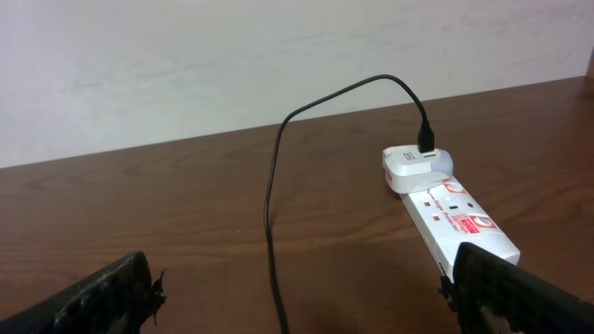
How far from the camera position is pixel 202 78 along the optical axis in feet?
1.895

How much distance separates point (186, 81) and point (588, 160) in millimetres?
634

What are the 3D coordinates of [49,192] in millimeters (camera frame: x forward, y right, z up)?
(539, -442, -49)

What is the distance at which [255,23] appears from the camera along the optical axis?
0.528m

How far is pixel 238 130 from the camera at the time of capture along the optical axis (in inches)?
24.53

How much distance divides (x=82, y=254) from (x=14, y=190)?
340 mm

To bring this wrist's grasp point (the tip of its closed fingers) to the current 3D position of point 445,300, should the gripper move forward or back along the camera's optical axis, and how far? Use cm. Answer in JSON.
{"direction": "forward", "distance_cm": 15.2}

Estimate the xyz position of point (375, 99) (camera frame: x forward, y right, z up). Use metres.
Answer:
(0.604, 0.163, 0.132)

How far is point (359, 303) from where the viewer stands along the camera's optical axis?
257 mm

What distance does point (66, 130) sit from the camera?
631 millimetres

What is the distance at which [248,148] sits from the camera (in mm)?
542

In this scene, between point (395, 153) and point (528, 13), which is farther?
point (528, 13)

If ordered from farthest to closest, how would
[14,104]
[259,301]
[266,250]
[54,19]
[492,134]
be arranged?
[14,104] > [54,19] > [492,134] > [266,250] > [259,301]

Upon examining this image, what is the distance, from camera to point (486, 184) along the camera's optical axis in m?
0.363

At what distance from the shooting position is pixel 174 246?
0.359 meters

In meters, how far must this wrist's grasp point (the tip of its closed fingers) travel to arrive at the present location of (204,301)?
0.230

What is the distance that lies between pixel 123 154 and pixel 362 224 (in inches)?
20.83

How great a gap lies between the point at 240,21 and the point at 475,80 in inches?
18.16

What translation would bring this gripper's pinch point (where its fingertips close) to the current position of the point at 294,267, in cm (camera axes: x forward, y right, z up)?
(20.7, 0.1, -6.8)

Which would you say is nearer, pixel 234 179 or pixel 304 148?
pixel 234 179

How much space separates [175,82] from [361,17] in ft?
1.197

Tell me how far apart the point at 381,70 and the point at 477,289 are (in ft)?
1.808

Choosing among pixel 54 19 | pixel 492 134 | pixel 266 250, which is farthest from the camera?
pixel 54 19

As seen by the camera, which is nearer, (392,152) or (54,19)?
(392,152)

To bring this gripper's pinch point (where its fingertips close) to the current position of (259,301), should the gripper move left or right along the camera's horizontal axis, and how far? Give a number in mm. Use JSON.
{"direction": "left", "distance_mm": 32}

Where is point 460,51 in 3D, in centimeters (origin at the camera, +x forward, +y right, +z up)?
(55.6, 31.0, 21.2)

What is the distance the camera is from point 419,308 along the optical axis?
9.63 inches
